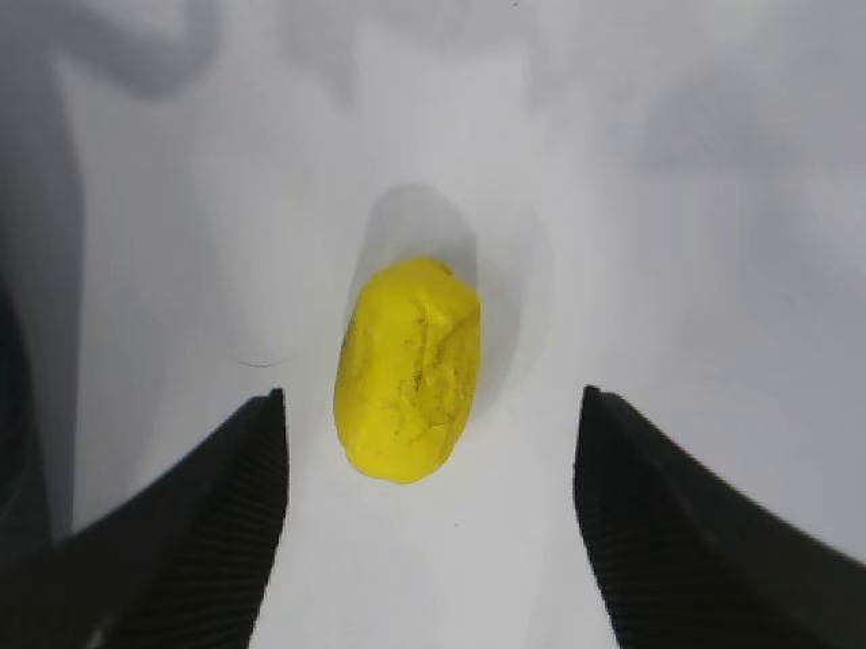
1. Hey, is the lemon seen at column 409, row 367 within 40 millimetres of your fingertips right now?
No
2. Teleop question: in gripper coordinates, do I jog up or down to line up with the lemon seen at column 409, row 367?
Down
